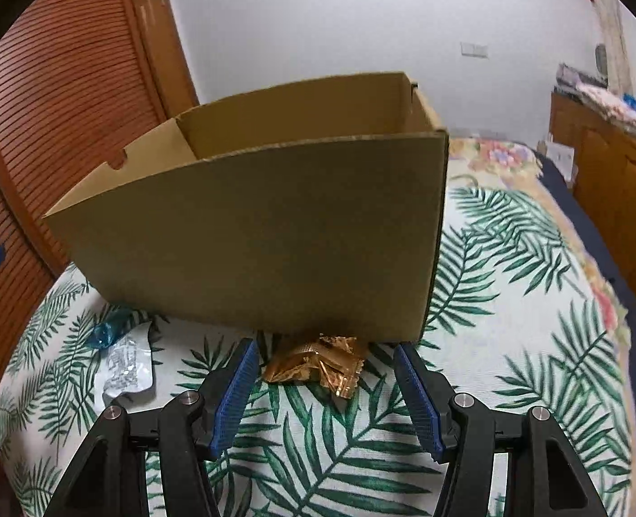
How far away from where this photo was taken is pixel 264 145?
1.070 ft

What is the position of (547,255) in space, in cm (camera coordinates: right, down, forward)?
(19.5, -0.5, 17.7)

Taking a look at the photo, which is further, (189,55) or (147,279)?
(189,55)

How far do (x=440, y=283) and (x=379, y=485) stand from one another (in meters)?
0.137

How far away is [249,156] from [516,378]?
17.4cm

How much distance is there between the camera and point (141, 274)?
16.3 centimetres

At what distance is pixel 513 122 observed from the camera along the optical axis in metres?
1.387

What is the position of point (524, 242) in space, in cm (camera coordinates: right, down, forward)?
(18.1, -1.7, 19.4)

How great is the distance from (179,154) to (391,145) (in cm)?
34.6

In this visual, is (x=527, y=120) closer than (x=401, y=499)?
No

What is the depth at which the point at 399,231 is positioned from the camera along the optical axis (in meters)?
0.097

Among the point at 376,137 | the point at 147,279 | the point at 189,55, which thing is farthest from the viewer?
the point at 189,55

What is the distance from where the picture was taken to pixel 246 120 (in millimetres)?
307

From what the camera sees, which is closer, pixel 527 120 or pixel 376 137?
pixel 376 137

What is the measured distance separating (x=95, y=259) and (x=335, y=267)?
0.631ft

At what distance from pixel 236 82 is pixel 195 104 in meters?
0.366

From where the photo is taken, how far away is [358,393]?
139mm

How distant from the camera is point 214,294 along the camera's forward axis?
0.158 m

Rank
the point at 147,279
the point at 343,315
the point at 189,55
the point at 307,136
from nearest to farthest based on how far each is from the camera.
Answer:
the point at 343,315 → the point at 147,279 → the point at 307,136 → the point at 189,55

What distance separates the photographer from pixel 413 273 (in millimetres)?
110

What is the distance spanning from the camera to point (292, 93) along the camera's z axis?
0.275m

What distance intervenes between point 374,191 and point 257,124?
27.9 cm

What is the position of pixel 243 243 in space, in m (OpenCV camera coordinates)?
(-0.033, -0.007, 0.118)
